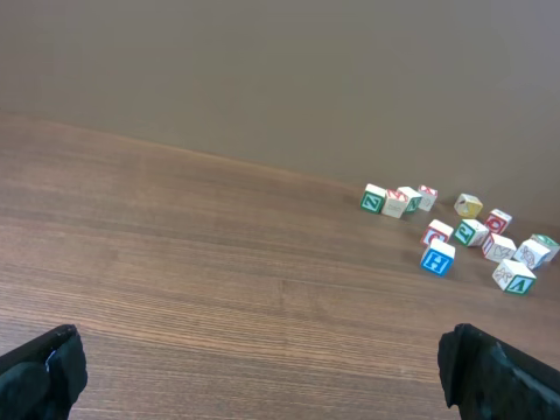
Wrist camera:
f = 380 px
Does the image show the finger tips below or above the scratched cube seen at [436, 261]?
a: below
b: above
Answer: a
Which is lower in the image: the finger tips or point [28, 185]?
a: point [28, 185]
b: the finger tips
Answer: b
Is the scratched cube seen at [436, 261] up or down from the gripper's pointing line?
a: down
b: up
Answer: a
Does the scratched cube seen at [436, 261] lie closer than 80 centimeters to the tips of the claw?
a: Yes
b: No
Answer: a
